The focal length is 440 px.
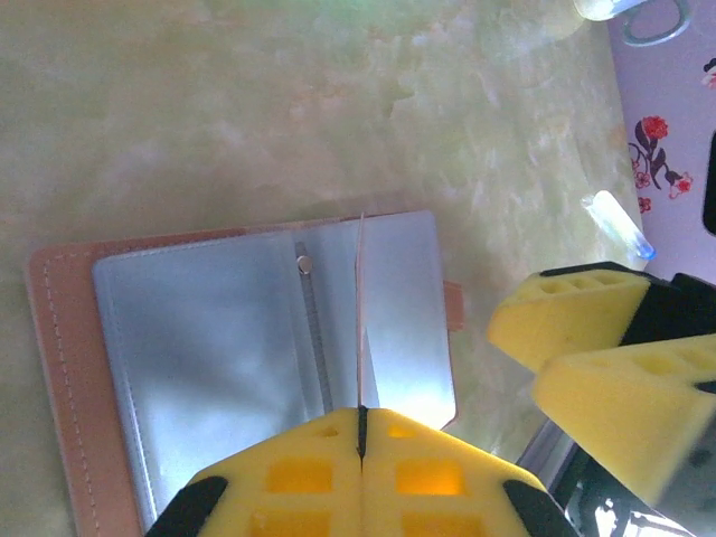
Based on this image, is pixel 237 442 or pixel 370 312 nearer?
pixel 237 442

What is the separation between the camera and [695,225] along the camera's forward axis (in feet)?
1.736

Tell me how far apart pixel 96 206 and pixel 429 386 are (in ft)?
0.456

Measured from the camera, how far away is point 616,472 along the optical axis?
115mm

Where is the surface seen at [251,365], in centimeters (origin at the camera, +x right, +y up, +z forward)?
(-3.2, -2.9, 13.2)

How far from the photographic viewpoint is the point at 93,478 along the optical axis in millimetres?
107

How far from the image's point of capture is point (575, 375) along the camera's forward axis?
0.391 feet

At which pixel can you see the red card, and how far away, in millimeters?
[359,313], 157 millimeters

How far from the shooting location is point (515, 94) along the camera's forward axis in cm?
30.3

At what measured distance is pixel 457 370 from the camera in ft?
0.740

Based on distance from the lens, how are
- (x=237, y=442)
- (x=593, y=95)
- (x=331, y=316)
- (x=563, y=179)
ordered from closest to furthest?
1. (x=237, y=442)
2. (x=331, y=316)
3. (x=563, y=179)
4. (x=593, y=95)

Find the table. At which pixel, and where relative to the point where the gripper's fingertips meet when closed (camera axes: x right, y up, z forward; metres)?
(279, 102), offset (-0.030, 0.090, 0.064)

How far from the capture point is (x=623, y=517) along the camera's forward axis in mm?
322

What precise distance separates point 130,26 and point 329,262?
0.304 feet

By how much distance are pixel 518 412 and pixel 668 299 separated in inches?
5.03

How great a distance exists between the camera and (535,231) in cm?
30.7

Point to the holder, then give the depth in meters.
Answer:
[60, 370], 0.105 meters

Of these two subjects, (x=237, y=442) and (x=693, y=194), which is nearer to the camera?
(x=237, y=442)

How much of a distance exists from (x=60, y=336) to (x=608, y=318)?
17.8 centimetres

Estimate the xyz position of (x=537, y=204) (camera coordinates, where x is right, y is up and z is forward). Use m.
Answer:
(0.128, 0.046, 0.313)
